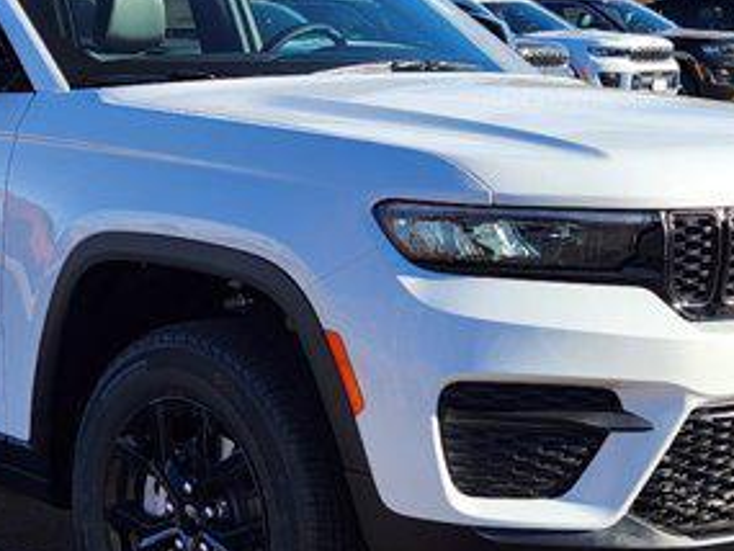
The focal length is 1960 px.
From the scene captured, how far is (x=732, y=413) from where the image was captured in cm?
403

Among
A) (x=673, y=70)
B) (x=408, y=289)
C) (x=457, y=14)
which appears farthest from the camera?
(x=673, y=70)

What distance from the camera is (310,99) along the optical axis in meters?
4.66

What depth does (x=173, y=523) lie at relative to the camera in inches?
177

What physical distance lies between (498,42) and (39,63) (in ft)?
5.44

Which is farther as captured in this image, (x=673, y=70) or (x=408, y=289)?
(x=673, y=70)

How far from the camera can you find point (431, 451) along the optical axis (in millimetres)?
3932

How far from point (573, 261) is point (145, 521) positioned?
126 centimetres

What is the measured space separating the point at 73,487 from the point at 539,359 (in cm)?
137

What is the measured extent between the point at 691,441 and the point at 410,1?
231cm

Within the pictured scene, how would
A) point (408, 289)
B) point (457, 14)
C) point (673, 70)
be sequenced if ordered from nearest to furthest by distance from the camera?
point (408, 289) < point (457, 14) < point (673, 70)

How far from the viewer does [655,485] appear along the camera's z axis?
13.1 ft

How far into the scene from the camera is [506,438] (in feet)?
12.9

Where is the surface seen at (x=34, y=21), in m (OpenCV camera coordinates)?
(-0.85, -0.65, 4.95)

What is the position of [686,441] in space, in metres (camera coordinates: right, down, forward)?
(0.64, 0.33, 4.00)

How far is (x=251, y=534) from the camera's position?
4.34 meters

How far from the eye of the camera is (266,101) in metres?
4.63

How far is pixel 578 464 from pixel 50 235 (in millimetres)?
1434

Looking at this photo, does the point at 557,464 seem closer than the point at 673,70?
Yes

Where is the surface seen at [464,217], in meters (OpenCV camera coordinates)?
(0.19, -0.12, 3.94)

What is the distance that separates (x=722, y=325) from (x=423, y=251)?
2.05ft

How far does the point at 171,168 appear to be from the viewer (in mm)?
4416
